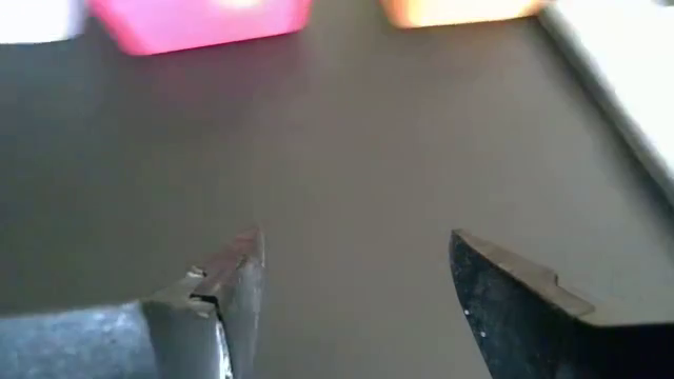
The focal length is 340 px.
Question: Would you say the point at (482, 225) lies more than 10cm from where the camera is? Format: JSON
Answer: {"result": true}

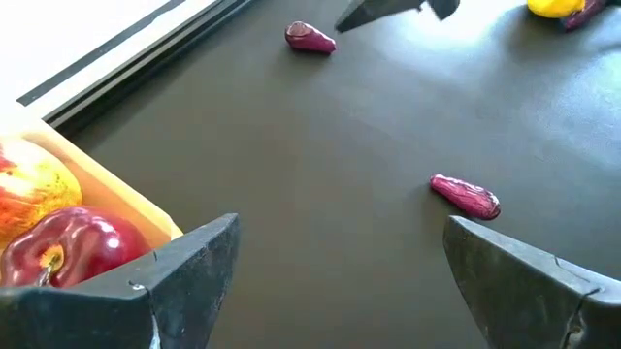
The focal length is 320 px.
Question: Would you say the point at (310, 322) lies more than 40cm from where the camera is? Format: JSON
Answer: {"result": false}

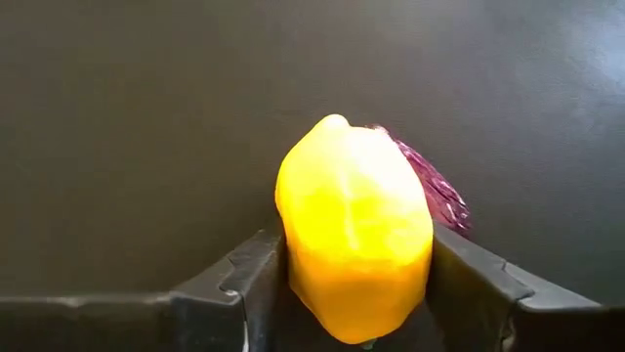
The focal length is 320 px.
Question: Would you say the point at (374, 19) lies more than 30cm from where the camera is? Format: JSON
Answer: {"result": false}

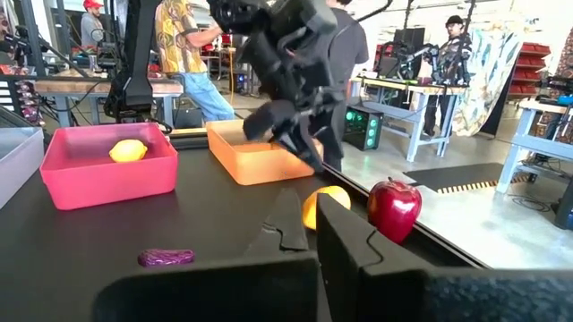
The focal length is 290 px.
Question: Would you say the point at (416, 107) lies more than 600cm from where the camera is? Format: JSON
Answer: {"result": false}

